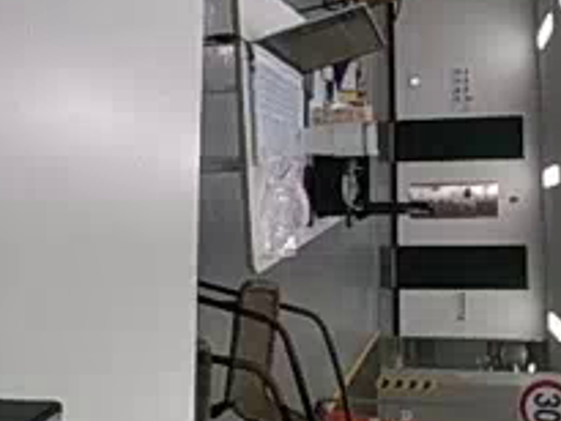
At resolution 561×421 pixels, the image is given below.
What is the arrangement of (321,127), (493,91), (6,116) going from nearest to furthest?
(6,116)
(321,127)
(493,91)

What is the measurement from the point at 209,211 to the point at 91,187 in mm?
2406

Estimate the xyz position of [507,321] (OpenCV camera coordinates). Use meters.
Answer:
(3.386, 1.655, 8.611)

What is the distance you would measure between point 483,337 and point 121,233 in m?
9.00

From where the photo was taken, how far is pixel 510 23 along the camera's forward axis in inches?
303.00

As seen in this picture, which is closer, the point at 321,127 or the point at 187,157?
the point at 187,157

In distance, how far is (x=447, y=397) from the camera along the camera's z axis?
25.804 feet

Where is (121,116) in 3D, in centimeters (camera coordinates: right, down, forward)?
(-13.7, -8.4, 53.7)

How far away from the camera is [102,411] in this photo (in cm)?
51.1

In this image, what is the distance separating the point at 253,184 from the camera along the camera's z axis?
1.17m

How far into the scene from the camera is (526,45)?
7.69 m

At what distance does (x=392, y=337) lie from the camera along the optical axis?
29.770ft

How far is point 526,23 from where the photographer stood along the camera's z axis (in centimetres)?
764.3

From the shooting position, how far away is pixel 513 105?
785.5cm

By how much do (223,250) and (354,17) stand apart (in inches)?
79.89

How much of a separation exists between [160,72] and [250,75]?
577 millimetres

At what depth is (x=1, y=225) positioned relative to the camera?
0.41 metres

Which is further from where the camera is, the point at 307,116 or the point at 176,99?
the point at 307,116

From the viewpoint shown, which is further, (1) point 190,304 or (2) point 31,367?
(1) point 190,304

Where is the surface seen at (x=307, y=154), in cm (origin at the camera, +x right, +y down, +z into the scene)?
(7.7, -15.1, 158.9)

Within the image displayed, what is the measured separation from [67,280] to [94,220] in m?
0.06

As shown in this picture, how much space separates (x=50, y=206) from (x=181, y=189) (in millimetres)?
199

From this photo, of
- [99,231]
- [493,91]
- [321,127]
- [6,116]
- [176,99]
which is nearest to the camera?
[6,116]
